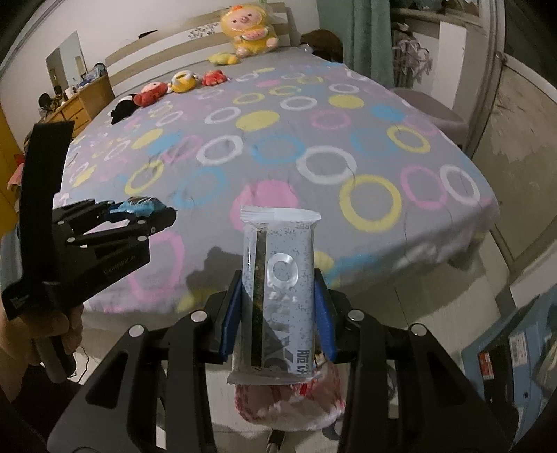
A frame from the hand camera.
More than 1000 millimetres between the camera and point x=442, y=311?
No
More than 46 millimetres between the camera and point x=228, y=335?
Yes
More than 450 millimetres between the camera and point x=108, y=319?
No
